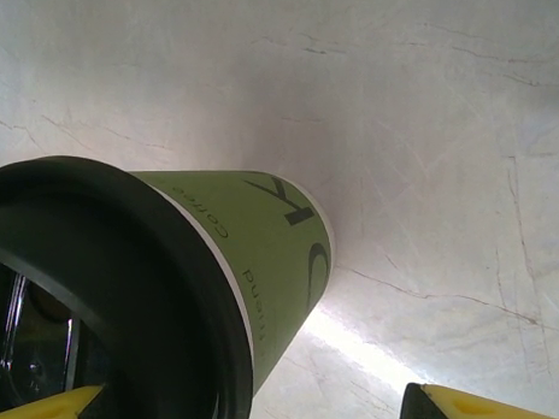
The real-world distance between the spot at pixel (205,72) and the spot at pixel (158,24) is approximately 3.2 centimeters.
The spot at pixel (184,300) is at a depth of 9.2 centimeters.
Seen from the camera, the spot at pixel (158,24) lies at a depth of 21.1 centimeters.
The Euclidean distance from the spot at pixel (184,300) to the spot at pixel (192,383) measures 1.6 centimeters.
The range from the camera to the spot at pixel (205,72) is 20.6 centimeters.
